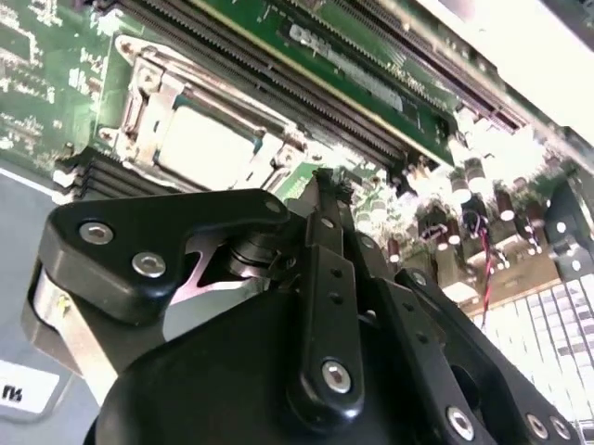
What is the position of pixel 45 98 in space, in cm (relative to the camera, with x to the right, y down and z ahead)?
(-12.3, -6.0, 17.9)

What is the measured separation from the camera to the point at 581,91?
0.068m

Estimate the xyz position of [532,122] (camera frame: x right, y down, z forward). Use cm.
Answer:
(4.7, -2.0, 7.3)

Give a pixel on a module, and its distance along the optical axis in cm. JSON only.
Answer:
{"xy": [371, 65], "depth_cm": 13.8}

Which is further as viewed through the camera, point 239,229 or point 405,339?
point 239,229

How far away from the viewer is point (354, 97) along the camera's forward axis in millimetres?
119

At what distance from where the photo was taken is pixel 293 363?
0.211 feet

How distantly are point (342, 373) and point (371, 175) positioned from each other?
13.3cm

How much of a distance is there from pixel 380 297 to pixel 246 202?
47mm

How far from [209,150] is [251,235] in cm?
8.5

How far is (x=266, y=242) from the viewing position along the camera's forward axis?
4.33 inches

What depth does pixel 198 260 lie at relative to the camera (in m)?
0.098

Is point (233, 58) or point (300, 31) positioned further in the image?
point (233, 58)

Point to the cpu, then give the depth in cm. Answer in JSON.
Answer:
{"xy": [202, 147], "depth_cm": 17.6}

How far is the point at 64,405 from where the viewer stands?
17.7cm

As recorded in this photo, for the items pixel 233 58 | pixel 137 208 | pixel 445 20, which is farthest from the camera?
pixel 233 58

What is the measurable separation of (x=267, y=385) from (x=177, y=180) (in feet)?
0.514

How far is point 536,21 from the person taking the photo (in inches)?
2.42

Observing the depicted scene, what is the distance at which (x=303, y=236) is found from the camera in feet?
0.380
